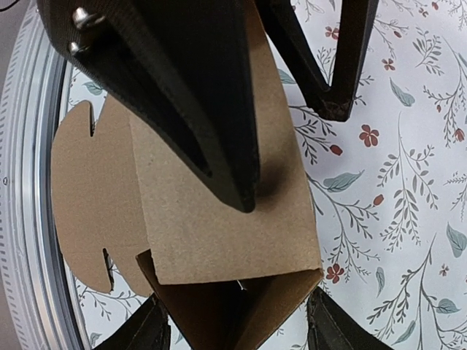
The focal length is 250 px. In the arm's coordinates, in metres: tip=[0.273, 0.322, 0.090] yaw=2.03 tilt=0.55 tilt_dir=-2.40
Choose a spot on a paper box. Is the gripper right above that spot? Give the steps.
Paper box: at (234, 271)
Going straight down, the gripper lands at: (255, 256)
Error right in the picture ≈ 0.003 m
Error up in the picture ≈ 0.019 m (as if seen from straight overhead; perspective puts the point's pixel below the landing spot)
Picture right, in the arm's axes = (cos(yaw), sin(yaw)) = (cos(2.03), sin(2.03)) = (-0.443, 0.896)
Picture up, in the arm's axes = (-sin(yaw), cos(yaw)) = (-0.896, -0.443)
Move = error right × picture right + error up × picture up = 0.003 × (-0.443, 0.896) + 0.019 × (-0.896, -0.443) = (-0.018, -0.006) m
Target = tip + move = (0.273, 0.322) + (-0.018, -0.006) = (0.255, 0.316) m
Distance to move = √((-0.018)² + (-0.006)²) = 0.019 m
Lined up (within 0.02 m)? 0.019 < 0.02, so yes
